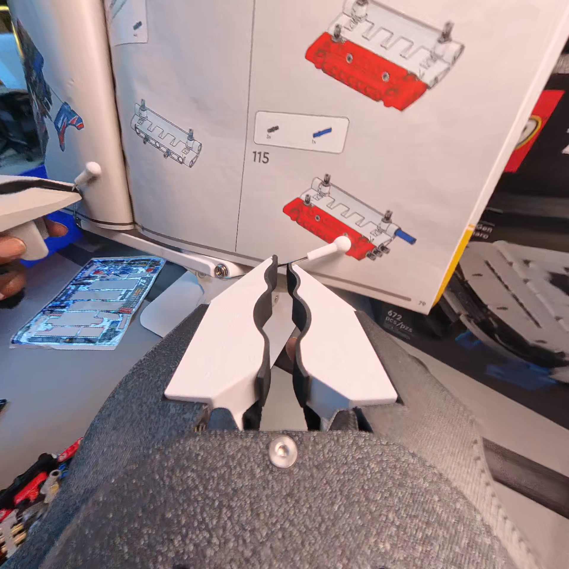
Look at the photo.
Q1. Tell me the distance from the viewpoint to the point at column 375, row 464. In m, please.
A1. approximately 0.048 m

Q2. I want to know how far the point at column 339, row 147 is from the camera. In m, please.
A2. approximately 0.129 m

Q3. Checking: how far is the point at column 74, row 485 from my camera right now? In m, please.
A3. approximately 0.048 m

Q4. Length of the straight line joining the point at column 74, row 485 and the point at column 350, row 355? In m, please.
A4. approximately 0.071 m

Q5. What's the range from the camera to the point at column 92, row 96? In m, please.
A5. approximately 0.172 m

Q6. From this vantage point, how far off is the point at column 14, row 181? In m, please.
A6. approximately 0.188 m

Q7. Checking: how far is the point at column 350, row 355 from my camera right now? In m, please.
A7. approximately 0.075 m

Q8. Distance from the point at column 92, row 96 to the point at column 14, row 181? In m, please.
A8. approximately 0.093 m

